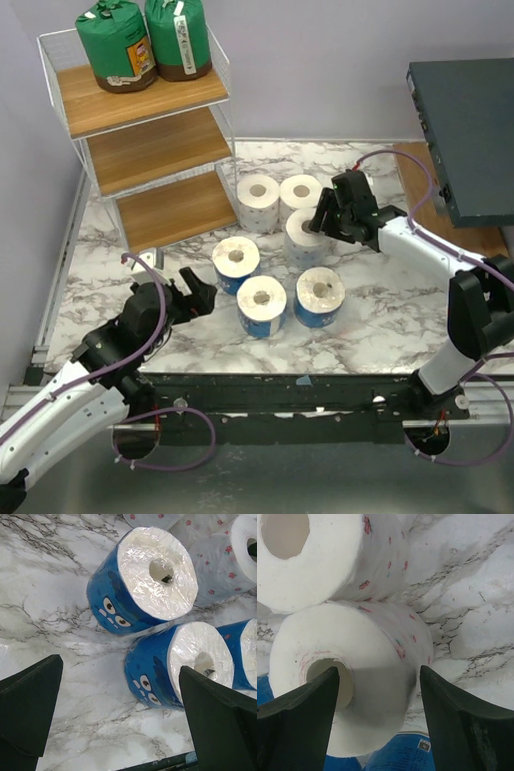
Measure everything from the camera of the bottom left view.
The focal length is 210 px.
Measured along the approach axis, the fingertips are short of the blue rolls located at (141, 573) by 11.6cm.
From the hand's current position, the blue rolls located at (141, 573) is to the right.
